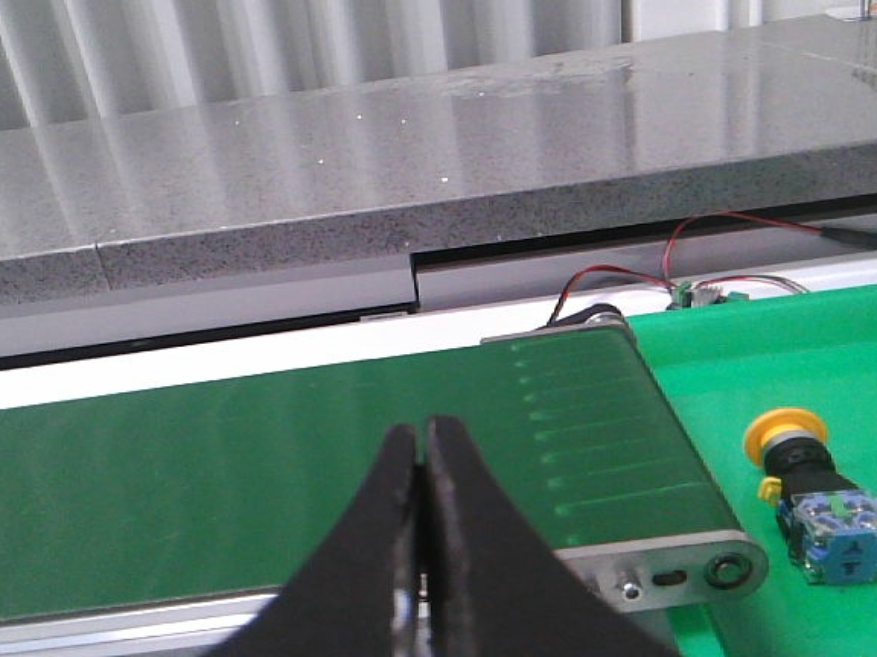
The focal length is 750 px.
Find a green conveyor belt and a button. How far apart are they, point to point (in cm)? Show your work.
Green conveyor belt: at (241, 475), depth ≈ 32.5 cm
Button: at (818, 487), depth ≈ 32.6 cm
Difference across the image ≈ 24.9 cm
Depth difference = 32.6 - 32.5 = 0.1 cm
Straight-line distance = √(difference across the image² + depth difference²) = √(24.9² + 0.1²) = 24.9 cm
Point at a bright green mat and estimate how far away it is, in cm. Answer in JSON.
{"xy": [789, 355], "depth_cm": 46.6}
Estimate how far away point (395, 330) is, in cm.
57.5
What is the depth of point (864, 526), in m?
0.304
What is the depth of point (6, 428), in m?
0.387
